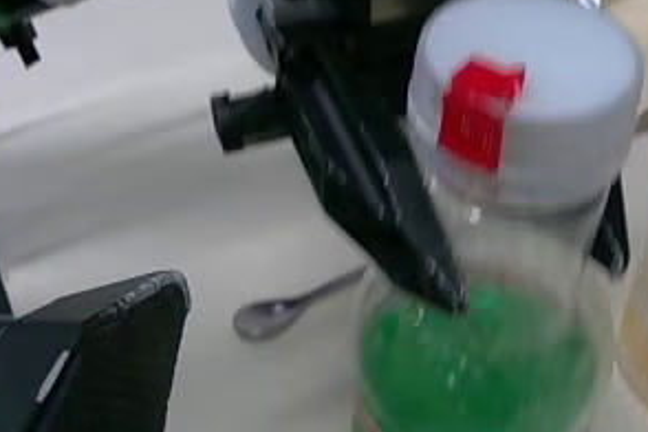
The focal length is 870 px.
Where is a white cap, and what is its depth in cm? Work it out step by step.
Location: (567, 126)
Opposite edges: (412, 73), (635, 118)
Size in the image = √((635 − 412)² + (118 − 73)²) = 227 px
Actual size ≈ 3.7 cm
Distance = focal length × actual size / size in the image = 870 × 3.7 / 227 = 14.2 cm
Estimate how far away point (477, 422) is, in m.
0.18
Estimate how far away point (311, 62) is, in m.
0.20
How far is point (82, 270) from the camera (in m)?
0.35
